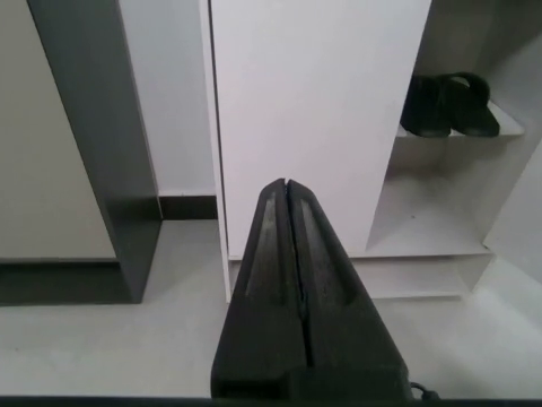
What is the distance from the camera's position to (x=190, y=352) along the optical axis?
2.386 ft

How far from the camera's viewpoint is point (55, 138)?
21.48 inches

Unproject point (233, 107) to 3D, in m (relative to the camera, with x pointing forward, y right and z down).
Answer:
(0.534, -0.056, -0.138)

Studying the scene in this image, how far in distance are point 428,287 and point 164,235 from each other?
0.653 m

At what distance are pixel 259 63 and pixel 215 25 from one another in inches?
2.91

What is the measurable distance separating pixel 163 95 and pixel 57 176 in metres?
0.320

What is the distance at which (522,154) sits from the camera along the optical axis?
2.155ft

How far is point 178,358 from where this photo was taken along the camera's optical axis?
2.343 feet

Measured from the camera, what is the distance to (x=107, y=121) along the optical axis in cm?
64.7

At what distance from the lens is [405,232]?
0.784 meters

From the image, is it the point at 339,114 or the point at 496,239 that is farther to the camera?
the point at 496,239

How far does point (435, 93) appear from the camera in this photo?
0.729m

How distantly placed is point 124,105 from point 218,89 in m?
0.315

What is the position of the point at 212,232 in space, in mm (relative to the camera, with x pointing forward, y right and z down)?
(986, -158, 77)

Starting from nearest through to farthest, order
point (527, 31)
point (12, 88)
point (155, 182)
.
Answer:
point (12, 88) → point (527, 31) → point (155, 182)

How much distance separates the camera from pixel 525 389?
70.1 cm

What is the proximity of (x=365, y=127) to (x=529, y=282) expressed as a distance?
25.01 inches

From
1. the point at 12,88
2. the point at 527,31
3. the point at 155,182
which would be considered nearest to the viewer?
the point at 12,88

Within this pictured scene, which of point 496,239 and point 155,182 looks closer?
point 496,239

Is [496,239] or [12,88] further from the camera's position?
[496,239]

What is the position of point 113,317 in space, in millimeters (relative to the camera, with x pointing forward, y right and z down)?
(777, -340, 245)

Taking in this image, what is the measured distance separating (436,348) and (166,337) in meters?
0.551

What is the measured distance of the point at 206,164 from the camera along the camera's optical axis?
92.1 centimetres
